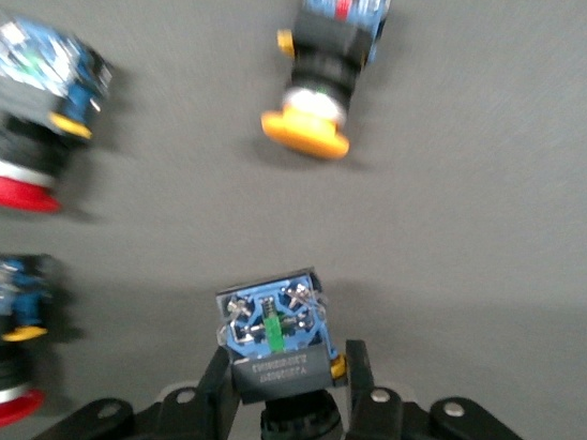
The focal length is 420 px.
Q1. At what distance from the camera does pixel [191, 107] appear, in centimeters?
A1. 19.9 cm.

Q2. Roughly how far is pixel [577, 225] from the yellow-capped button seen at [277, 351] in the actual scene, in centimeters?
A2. 15.7 cm.

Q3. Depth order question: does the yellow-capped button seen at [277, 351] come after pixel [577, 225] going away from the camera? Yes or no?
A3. No.

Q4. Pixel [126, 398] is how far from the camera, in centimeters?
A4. 20.9 cm.

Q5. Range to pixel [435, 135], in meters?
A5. 0.193 m.

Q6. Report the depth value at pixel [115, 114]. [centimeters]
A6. 20.1 cm.

